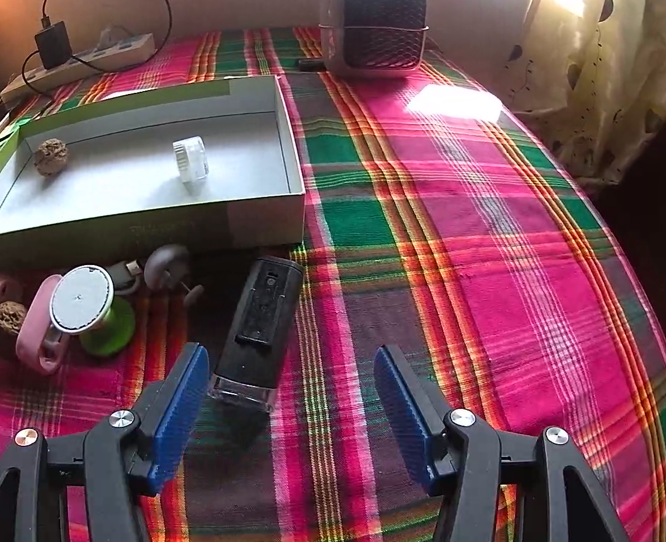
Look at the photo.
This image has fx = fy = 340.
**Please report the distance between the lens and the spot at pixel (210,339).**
That's 5.8 inches.

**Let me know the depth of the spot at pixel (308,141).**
About 9.6 inches from the camera.

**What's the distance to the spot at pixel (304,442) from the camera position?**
It's about 5.0 inches away.

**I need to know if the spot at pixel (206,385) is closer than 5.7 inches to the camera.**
Yes.

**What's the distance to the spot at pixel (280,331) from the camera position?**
The camera is 5.2 inches from the spot at pixel (280,331).

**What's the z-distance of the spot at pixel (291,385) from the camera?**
Maybe 5.5 inches.

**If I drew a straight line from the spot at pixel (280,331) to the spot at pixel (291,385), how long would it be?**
~1.0 inches

